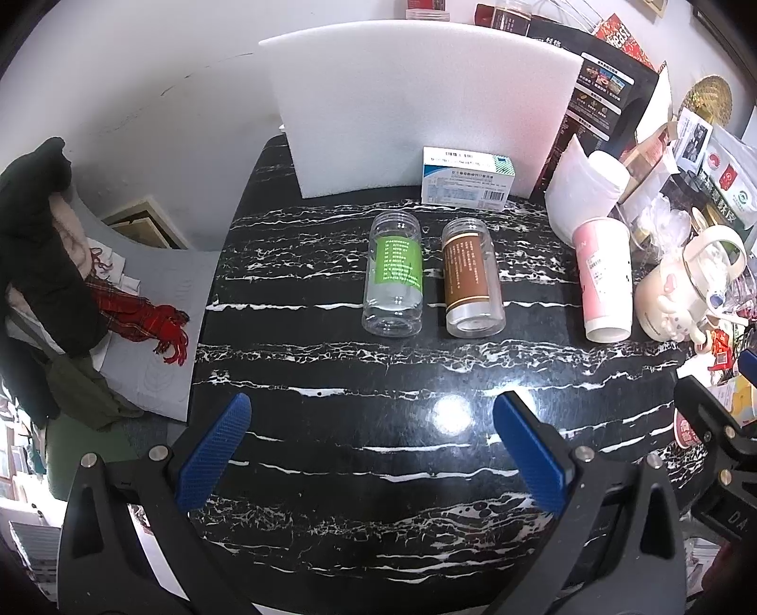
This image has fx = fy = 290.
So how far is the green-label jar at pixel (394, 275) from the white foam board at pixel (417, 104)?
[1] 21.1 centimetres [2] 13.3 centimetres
[1]
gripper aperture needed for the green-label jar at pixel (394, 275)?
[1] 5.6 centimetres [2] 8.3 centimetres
[1]
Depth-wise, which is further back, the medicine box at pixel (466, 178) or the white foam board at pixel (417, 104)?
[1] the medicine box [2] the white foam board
[1]
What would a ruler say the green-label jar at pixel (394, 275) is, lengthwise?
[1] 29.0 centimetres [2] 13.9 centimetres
[2]
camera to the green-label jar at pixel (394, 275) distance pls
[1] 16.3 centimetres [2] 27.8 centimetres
[2]
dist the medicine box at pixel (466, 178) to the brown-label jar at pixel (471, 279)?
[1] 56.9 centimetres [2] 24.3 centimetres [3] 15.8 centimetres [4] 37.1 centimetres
[3]
